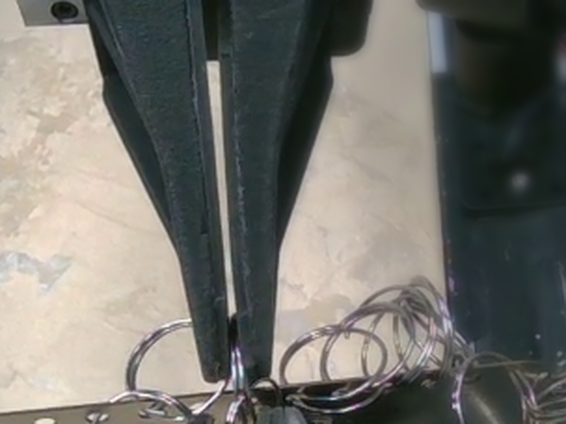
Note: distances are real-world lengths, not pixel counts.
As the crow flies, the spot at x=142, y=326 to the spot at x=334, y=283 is 117 millimetres.
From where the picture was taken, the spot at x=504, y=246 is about 459 millimetres away.
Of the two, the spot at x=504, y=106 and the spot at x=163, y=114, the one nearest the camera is the spot at x=163, y=114.
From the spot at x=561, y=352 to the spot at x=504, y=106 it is 155 millimetres.
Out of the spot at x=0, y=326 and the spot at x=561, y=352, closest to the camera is the spot at x=561, y=352.
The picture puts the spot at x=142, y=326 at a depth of 474 millimetres.
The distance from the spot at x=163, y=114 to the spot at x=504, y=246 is 360 millimetres.
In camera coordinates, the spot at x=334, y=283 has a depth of 468 millimetres.
